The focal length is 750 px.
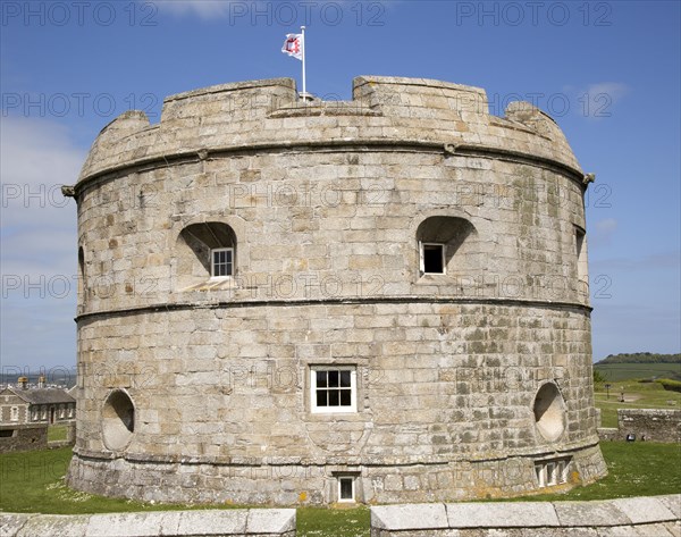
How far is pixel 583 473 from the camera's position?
1491cm

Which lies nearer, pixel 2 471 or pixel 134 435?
pixel 134 435

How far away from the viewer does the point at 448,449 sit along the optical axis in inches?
515

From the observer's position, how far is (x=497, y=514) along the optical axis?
22.5 ft

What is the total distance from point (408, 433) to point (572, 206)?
247 inches

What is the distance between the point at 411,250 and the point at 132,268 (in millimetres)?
5424

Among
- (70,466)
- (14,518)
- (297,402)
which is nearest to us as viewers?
(14,518)

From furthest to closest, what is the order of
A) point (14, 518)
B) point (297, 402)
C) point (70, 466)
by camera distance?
point (70, 466) > point (297, 402) > point (14, 518)

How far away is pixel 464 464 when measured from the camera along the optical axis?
13.1m

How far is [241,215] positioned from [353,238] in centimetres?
210

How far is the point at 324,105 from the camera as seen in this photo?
13.7m

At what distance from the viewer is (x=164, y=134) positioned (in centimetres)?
1444

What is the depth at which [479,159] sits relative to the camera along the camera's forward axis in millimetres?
13969

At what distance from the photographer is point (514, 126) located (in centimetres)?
1459

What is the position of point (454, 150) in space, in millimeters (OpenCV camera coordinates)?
(2079, -2152, 13641)

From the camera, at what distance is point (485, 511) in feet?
22.5

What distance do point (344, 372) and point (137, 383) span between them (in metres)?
4.03

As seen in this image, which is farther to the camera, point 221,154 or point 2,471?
point 2,471

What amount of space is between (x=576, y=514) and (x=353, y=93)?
9473 millimetres

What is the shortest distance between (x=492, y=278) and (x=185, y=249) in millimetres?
5773

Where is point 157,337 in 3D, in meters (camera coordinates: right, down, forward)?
(-3.43, 1.30, 14.00)

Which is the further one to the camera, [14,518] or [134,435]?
[134,435]

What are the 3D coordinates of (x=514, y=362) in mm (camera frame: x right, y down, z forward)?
(3247, 1755, 13945)
